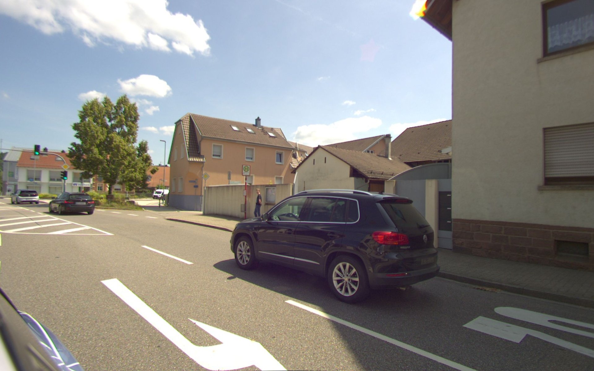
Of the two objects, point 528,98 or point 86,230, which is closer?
point 528,98

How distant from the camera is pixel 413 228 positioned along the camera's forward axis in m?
3.91

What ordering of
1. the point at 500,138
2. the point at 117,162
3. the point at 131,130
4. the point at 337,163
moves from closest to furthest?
the point at 500,138 → the point at 337,163 → the point at 131,130 → the point at 117,162

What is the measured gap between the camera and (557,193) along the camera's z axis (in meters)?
6.85

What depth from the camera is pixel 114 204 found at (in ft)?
92.9

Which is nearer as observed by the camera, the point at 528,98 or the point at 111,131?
the point at 528,98

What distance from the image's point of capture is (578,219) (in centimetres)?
659

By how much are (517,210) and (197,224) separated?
12.7 meters

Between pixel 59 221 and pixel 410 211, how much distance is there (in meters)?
17.5

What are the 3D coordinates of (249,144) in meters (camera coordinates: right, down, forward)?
(-4.45, -4.04, 32.19)

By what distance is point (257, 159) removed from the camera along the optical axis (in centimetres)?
3297

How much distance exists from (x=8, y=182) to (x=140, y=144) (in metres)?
69.2

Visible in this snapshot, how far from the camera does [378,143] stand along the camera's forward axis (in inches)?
1704

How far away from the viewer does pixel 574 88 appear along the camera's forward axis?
6.70m

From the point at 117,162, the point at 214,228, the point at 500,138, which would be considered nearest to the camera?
the point at 500,138

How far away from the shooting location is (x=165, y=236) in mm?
10953

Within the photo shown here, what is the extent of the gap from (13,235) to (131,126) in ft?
77.7

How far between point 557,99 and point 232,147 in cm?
2730

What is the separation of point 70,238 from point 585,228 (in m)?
13.6

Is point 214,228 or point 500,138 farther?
point 214,228

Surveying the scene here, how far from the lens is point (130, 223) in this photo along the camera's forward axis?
51.3ft

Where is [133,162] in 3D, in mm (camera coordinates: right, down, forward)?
(-17209, -2331, 33363)

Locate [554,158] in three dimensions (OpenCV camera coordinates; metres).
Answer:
(5.99, -0.58, 7.04)
